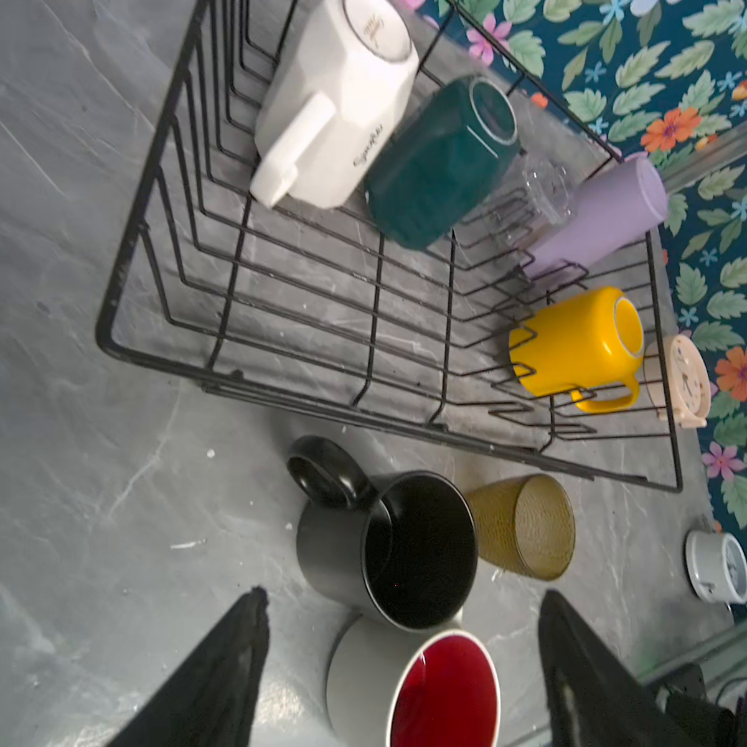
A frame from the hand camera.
[request] If the aim is to nudge the black mug near x=364, y=522 so it ends up further from the amber textured tumbler, should the gripper contact the black mug near x=364, y=522 on its left or right side from the camera's perspective?
[reply] right
[request] Suppose the right side of the image were blacked out. Would the glossy yellow ceramic mug near x=584, y=351 be hidden?
[reply] yes
[request] If a lamp at the camera lit two equally pale objects, which would get less light, the black mug near x=364, y=522 or the glossy yellow ceramic mug near x=584, y=351?
[reply] the glossy yellow ceramic mug
[request] If the robot's leftward approach in the camera view was meant to end in line with the glossy yellow ceramic mug near x=584, y=351, which error did it make, stopped short or overshot?
[reply] overshot
[request] If the image is revealed gradually from the bottom up, which of the glossy yellow ceramic mug near x=584, y=351 or the amber textured tumbler appears first?
[reply] the amber textured tumbler
[request] Reading the picture like a line of English text, which of the black mug near x=364, y=522 or the amber textured tumbler would you reach first?
[reply] the black mug
